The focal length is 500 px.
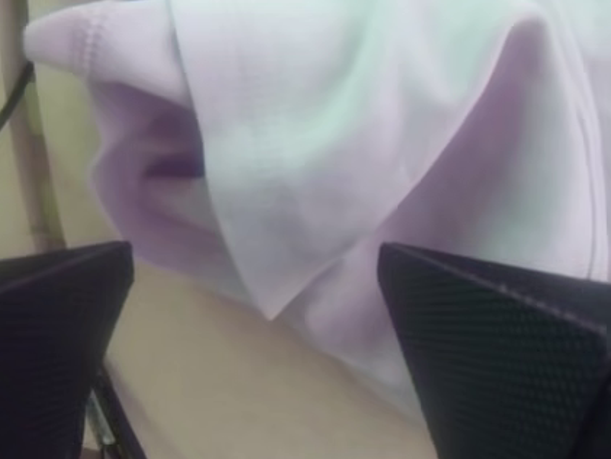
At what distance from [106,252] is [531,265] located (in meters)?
0.099

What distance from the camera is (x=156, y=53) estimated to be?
0.097 meters

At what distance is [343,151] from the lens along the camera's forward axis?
0.100 m

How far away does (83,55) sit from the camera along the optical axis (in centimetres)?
9.5

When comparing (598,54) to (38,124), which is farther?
(38,124)

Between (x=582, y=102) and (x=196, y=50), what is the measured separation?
3.72 inches

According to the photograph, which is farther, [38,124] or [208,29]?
[38,124]

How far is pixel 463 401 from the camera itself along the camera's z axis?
3.36 inches

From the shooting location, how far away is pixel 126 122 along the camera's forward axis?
112 mm

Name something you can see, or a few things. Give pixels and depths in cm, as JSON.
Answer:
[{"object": "sleeve", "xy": [260, 128], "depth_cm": 10.4}]

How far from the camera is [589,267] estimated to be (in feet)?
0.389

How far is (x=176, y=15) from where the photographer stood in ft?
0.315

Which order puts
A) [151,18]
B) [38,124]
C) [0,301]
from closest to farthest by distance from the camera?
[0,301] → [151,18] → [38,124]

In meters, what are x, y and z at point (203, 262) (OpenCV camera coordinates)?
(-0.026, 0.009, 0.128)

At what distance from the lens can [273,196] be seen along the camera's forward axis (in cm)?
10.4

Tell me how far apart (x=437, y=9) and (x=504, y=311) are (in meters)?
0.063

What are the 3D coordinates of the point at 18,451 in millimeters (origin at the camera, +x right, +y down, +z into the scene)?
(-46, 40, 69)

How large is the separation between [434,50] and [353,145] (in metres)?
0.026
